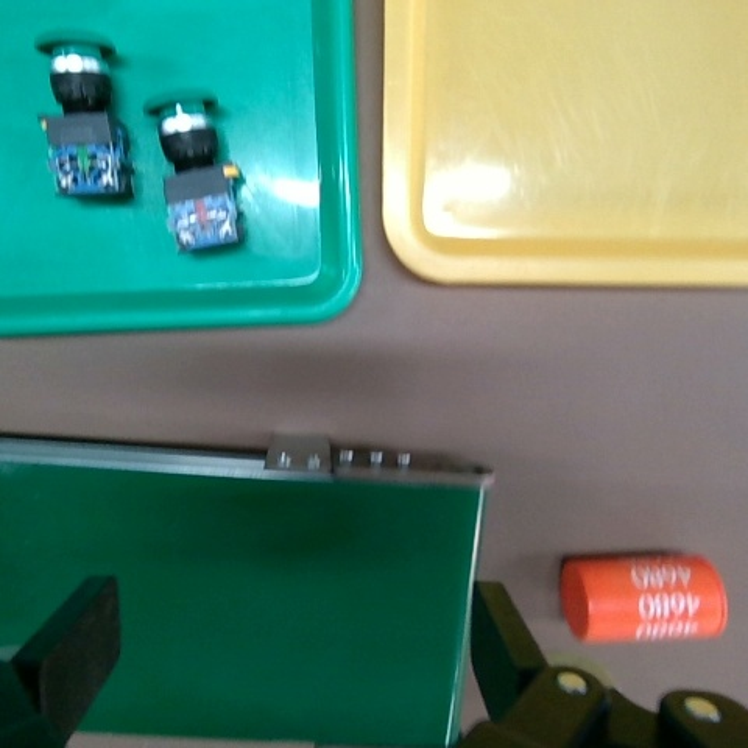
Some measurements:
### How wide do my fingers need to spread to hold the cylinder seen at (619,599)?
~4.8 cm

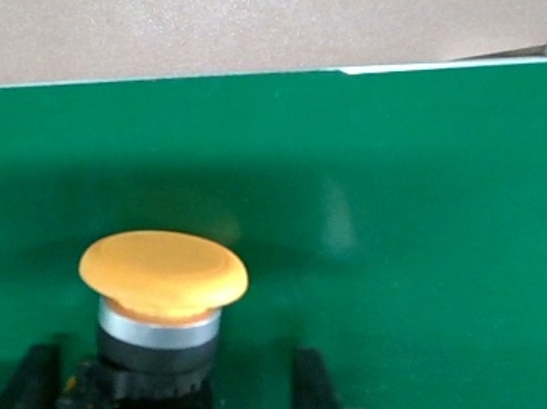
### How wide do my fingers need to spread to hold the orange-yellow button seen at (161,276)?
~3.7 cm

